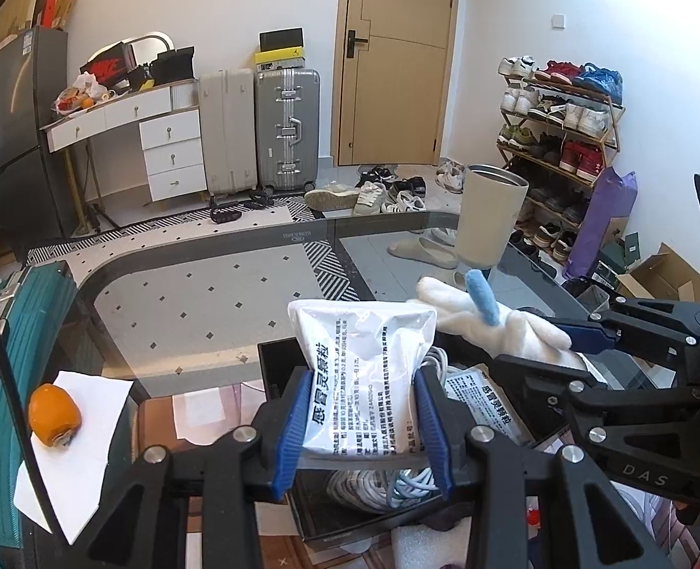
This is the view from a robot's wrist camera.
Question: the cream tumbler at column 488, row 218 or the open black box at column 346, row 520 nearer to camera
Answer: The open black box

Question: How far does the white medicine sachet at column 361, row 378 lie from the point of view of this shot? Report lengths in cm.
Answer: Roughly 12.4 centimeters

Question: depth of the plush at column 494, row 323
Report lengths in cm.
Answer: Roughly 14.6 centimeters

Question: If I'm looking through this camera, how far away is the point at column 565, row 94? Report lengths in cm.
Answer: Roughly 110.4 centimeters

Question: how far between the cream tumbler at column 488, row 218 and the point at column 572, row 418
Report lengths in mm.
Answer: Roughly 306 millimeters

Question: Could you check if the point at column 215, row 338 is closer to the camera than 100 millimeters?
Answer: No

